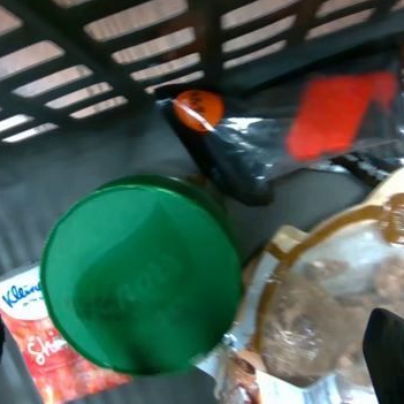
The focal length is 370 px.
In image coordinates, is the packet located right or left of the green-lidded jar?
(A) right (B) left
A
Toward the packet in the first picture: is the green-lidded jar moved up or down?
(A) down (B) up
B
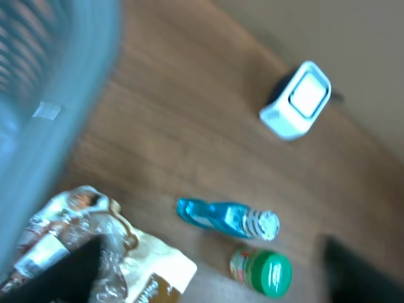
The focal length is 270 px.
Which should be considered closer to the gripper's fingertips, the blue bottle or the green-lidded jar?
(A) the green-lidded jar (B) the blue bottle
B
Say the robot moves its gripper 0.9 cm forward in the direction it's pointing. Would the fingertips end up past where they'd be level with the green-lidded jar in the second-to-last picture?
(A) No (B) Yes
A
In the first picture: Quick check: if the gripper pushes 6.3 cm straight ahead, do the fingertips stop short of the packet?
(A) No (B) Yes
B
